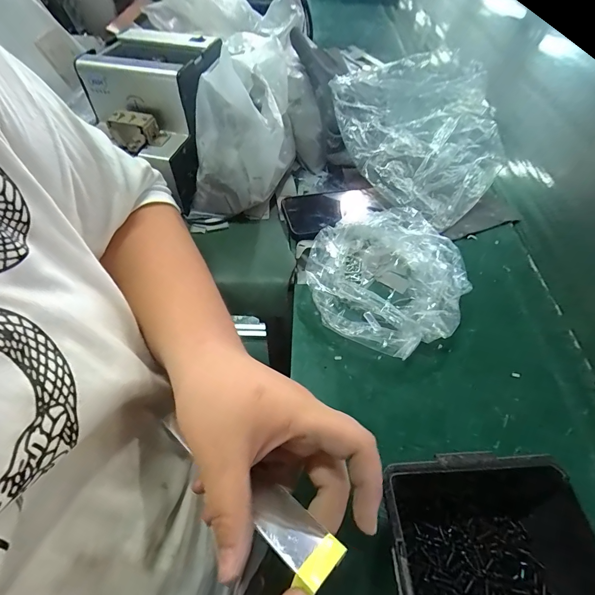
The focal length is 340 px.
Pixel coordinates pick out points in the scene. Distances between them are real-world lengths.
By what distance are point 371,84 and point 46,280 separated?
19.20 inches

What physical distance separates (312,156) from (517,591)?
504mm

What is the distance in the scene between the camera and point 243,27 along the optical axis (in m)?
0.545

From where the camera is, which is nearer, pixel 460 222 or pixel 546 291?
pixel 546 291

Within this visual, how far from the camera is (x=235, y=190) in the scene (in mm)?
405

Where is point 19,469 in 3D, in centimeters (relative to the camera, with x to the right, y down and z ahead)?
(-12.2, 7.5, 15.0)

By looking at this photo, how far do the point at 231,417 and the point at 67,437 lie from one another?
8.1cm

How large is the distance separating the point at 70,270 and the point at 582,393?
0.421m

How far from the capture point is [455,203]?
1.535 feet

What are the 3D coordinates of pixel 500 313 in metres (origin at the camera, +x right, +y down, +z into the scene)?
(0.214, 0.017, 0.361)

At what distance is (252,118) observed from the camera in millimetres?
377

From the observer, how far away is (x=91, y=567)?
18.1cm

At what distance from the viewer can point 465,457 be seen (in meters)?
0.216

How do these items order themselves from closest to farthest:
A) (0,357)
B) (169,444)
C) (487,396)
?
(0,357)
(169,444)
(487,396)

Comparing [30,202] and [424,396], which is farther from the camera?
[424,396]

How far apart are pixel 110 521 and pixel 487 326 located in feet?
1.164

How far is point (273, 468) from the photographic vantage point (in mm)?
207

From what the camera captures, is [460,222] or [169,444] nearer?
[169,444]

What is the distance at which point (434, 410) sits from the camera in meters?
0.304

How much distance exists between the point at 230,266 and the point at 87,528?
26.2cm

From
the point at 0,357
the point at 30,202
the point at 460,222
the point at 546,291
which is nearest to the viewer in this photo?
the point at 0,357

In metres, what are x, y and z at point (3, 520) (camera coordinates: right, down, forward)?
(-0.137, 0.104, 0.158)

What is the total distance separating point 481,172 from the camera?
0.505 m
